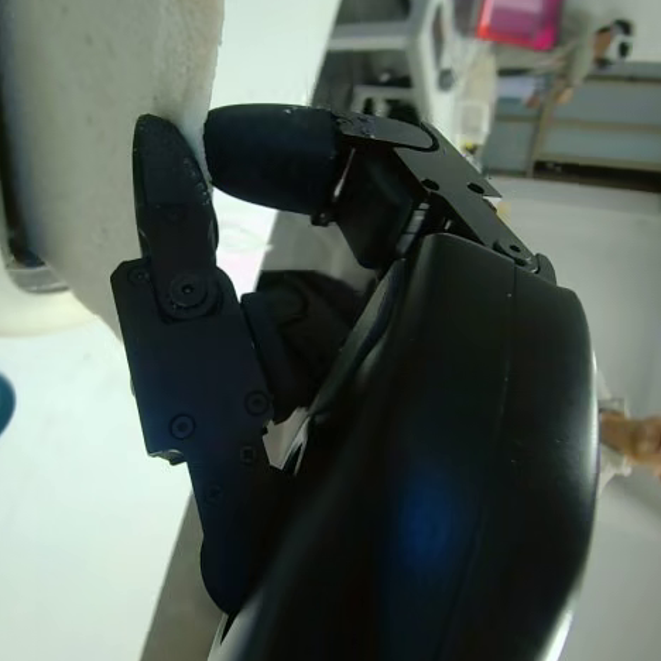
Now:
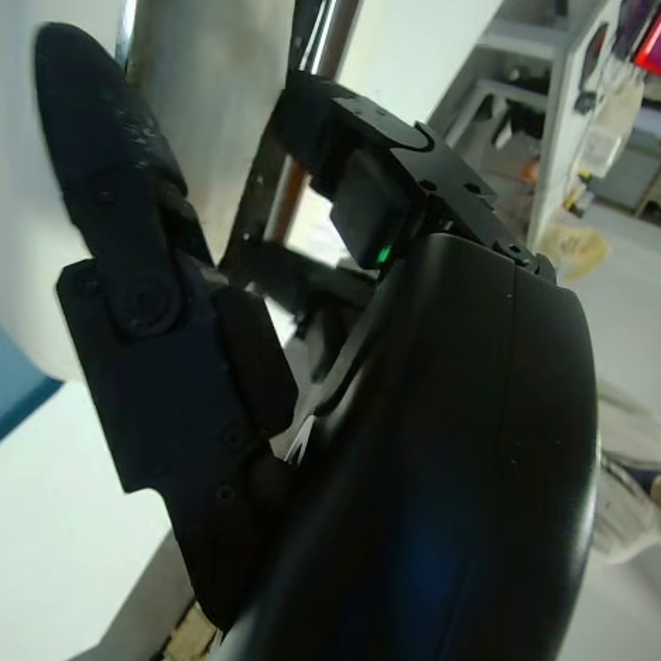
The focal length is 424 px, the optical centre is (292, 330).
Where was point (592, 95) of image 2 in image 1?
[449, 72]
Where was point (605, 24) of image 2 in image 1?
[440, 6]
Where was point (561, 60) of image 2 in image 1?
[412, 46]
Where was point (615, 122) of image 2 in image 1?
[478, 93]
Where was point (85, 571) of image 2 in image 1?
[85, 629]
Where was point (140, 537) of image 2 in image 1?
[136, 580]
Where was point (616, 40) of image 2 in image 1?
[456, 19]
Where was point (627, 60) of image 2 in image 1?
[472, 35]
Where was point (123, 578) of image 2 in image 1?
[130, 631]
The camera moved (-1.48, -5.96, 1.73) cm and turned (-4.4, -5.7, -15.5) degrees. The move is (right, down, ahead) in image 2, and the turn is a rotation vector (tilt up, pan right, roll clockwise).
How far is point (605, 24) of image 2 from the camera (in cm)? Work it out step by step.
In image 1: (440, 6)
Lens distortion: too large to triangulate
Depth ≈ 89.7 cm
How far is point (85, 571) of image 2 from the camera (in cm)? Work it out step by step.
In image 1: (85, 629)
Lens distortion: small
Without the rotation = (85, 629) rotated by (4.4, 5.7, 15.5) degrees = (81, 517)
Disparity in y = 517 - 571 = -54 px
Pixels from centre = 517 - 330 = 187 px
Depth = (focal length * move down - pixels from centre * move ahead) / disparity = (424 * (-5.96) - 187 * 1.73) / (-54) = (-2527.04 - 323.51) / (-54) = -2850.55 / (-54) = 52.8 cm
